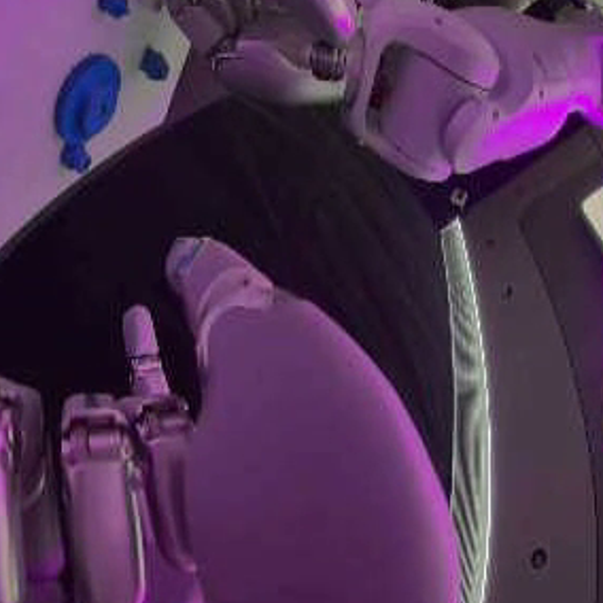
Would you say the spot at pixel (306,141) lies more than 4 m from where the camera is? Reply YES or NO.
NO
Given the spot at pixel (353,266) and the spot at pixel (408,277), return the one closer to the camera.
spot at pixel (353,266)
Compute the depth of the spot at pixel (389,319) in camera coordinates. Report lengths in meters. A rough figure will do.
1.3
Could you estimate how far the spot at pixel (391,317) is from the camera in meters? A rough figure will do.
1.3
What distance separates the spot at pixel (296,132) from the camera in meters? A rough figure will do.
1.4
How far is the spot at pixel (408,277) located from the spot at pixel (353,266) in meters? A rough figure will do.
0.6
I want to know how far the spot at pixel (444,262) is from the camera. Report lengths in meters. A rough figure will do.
2.3
